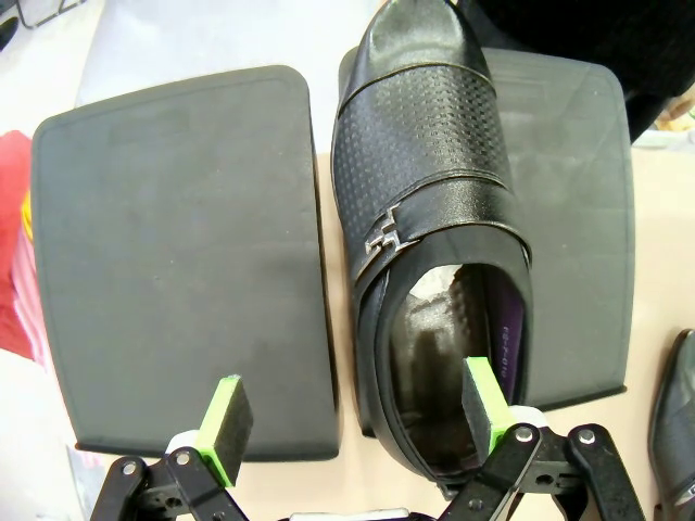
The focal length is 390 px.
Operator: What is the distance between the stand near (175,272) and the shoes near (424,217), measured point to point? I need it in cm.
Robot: I get 15.8 centimetres.
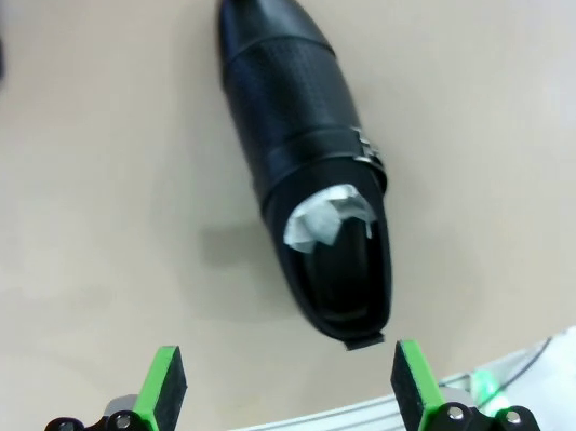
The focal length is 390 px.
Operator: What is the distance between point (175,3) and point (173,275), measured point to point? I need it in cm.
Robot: I get 22.3 centimetres.
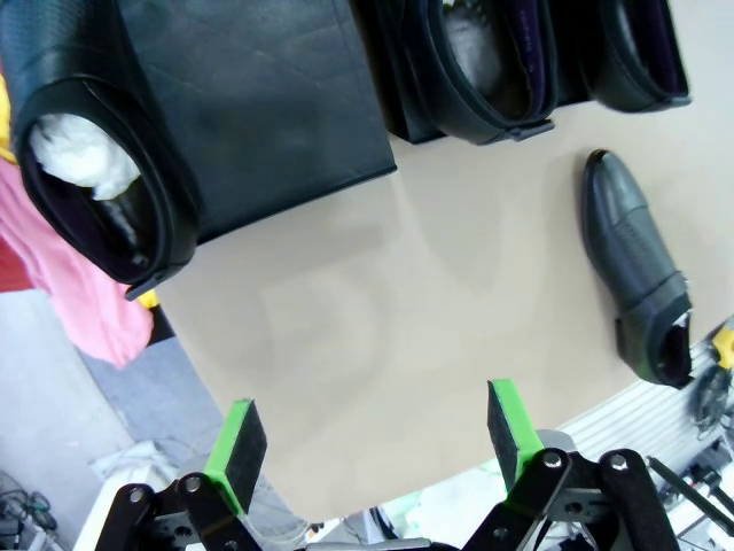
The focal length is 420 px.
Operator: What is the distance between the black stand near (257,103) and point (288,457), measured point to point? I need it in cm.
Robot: I get 35.3 centimetres.
